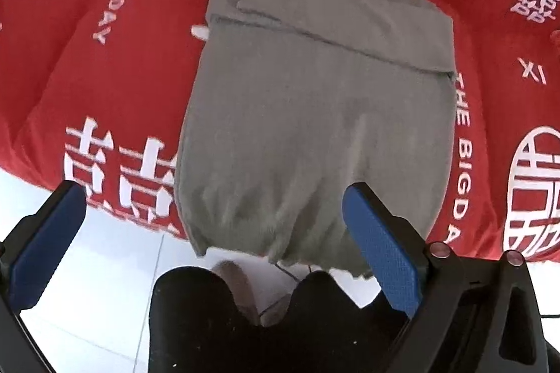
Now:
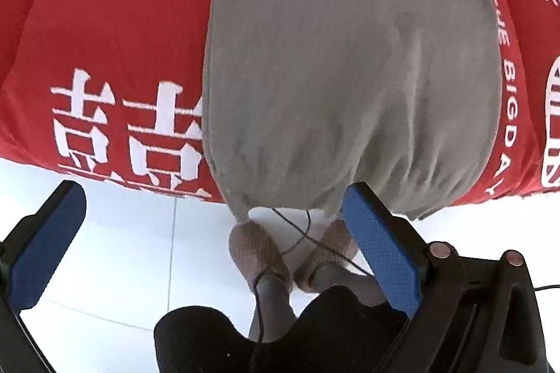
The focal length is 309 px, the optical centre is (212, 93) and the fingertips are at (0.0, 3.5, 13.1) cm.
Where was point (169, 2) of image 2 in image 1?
[164, 76]
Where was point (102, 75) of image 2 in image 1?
[107, 125]
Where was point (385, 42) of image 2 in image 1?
[333, 124]
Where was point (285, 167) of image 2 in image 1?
[235, 216]
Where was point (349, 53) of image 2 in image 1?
[302, 131]
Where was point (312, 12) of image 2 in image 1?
[274, 96]
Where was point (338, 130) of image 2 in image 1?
[281, 192]
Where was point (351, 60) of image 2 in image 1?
[302, 137]
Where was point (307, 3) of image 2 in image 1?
[271, 88]
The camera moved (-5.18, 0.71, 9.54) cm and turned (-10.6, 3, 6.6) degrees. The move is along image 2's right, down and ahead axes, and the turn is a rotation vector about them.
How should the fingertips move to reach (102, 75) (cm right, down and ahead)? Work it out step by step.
Same point in image 1: (107, 125)
Lens distortion: too large to triangulate
Estimated depth ≈ 33.9 cm
Right of the camera ≈ -12.6 cm
Down from the camera ≈ -2.1 cm
From the fingertips = (right, down, depth) − fingertips = (-12.6, -2.1, 33.9) − (0.0, 3.5, 13.1) = (-12.6, -5.6, 20.8) cm
Would the fingertips close on that exact spot? no
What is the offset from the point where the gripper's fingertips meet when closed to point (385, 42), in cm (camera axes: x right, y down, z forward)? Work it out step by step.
Same point in image 1: (333, 124)
Lens distortion: too large to triangulate
Estimated depth ≈ 29.4 cm
Right of the camera ≈ 18.8 cm
Down from the camera ≈ -5.6 cm
From the fingertips = (right, down, depth) − fingertips = (18.8, -5.6, 29.4) − (0.0, 3.5, 13.1) = (18.8, -9.1, 16.3) cm
Would the fingertips close on that exact spot? no
